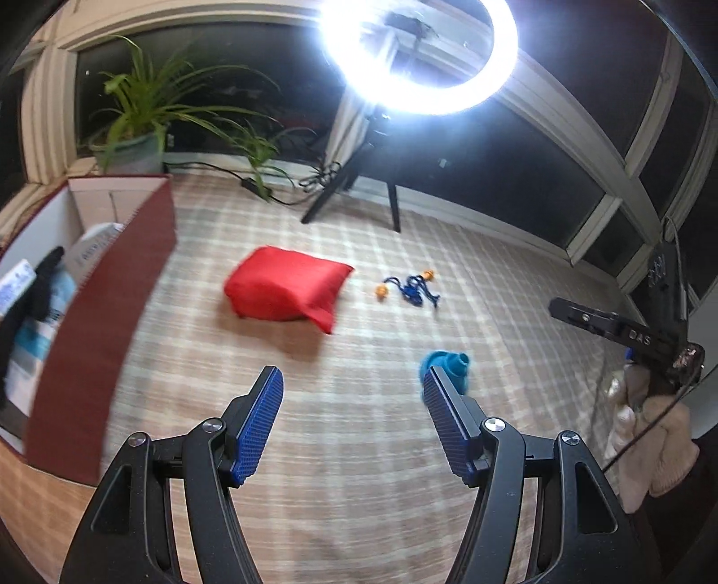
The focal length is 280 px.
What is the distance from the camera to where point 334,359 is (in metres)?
0.273

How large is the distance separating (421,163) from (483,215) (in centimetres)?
23.2

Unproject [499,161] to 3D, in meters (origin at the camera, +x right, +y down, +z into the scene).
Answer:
(0.347, -0.330, 0.536)

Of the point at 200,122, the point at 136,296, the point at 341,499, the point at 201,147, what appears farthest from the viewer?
the point at 201,147

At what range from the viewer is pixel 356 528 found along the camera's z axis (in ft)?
0.547

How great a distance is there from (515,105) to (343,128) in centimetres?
37.4

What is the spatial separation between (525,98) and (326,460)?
2.182 ft

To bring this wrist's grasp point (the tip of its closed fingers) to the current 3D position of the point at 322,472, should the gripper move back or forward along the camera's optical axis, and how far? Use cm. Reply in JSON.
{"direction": "forward", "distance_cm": 6.4}

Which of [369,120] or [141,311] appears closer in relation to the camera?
[141,311]

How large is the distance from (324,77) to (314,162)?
18.2 cm

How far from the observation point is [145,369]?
0.195 m

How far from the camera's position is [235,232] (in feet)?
1.159

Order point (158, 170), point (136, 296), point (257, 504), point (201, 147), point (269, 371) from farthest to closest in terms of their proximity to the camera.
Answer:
point (201, 147)
point (158, 170)
point (136, 296)
point (257, 504)
point (269, 371)

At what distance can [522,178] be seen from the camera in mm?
573

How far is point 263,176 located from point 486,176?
508 millimetres

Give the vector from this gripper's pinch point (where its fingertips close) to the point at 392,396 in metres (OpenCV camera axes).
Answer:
(0.038, 0.062, 0.133)

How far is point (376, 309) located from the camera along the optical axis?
337 millimetres

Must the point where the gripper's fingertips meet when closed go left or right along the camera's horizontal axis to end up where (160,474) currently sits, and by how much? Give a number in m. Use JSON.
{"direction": "left", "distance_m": 0.059}

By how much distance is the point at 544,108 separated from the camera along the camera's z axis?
0.368 metres

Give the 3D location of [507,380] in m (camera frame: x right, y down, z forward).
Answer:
(0.208, 0.109, 0.321)

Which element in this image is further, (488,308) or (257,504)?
(488,308)

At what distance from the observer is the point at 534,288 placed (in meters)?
0.529

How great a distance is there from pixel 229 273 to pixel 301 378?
0.502 feet

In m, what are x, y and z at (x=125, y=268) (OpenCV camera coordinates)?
(-0.203, -0.027, 0.181)

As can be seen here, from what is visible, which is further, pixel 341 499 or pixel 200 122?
pixel 200 122

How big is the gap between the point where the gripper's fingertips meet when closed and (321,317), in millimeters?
130

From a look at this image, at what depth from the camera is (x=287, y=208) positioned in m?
0.426
